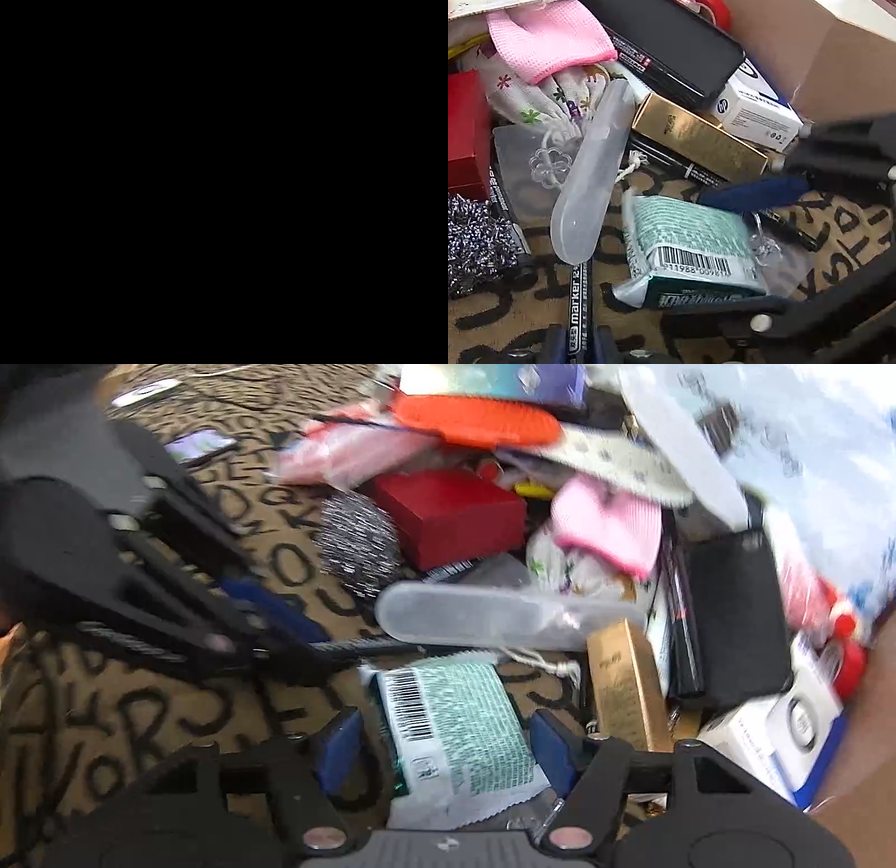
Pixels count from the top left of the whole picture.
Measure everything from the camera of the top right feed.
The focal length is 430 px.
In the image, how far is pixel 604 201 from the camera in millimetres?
187

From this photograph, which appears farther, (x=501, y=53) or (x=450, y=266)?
(x=501, y=53)

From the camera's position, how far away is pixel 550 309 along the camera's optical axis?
16.3cm

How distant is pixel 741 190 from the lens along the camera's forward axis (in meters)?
0.207

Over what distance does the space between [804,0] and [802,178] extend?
0.623ft

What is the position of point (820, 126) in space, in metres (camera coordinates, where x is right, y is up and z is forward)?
(0.074, 0.028, 0.202)

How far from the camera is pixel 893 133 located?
0.175 metres

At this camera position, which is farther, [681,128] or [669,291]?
[681,128]

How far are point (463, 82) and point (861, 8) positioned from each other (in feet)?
1.948

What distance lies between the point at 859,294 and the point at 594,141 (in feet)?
0.450

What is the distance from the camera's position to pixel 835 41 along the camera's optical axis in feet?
0.978

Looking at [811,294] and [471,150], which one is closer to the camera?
[471,150]

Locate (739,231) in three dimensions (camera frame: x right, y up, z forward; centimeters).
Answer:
(3.3, -2.3, 20.4)

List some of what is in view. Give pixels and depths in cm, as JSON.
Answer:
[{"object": "plain brown cardboard box", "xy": [842, 34], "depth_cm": 29.4}, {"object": "pink knitted cloth", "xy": [554, 37], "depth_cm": 23.2}, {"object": "thin black marker pen", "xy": [577, 303], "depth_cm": 14.3}, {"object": "matte black flat phone-like slab", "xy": [663, 34], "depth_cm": 29.2}]

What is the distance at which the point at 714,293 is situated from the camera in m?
0.173

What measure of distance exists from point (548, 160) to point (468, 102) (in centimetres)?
5.5

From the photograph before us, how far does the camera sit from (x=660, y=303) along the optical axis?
0.171 m

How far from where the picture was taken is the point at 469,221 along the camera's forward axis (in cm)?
14.4
